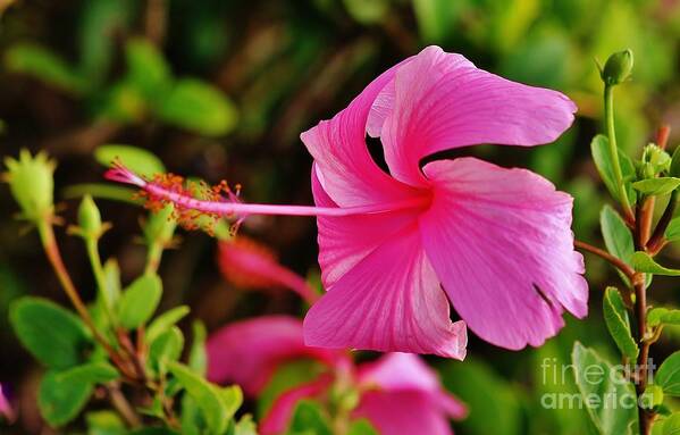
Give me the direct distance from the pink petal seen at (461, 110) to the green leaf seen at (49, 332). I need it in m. About 0.145 meters.
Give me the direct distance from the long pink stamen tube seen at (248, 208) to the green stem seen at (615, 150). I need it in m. About 0.093 meters.
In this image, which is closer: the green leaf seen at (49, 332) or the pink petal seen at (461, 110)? The pink petal.
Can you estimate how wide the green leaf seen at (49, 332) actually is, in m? About 0.016 meters.
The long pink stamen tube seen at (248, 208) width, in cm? About 0.3 centimeters.
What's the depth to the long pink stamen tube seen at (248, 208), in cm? About 38.1 centimeters.
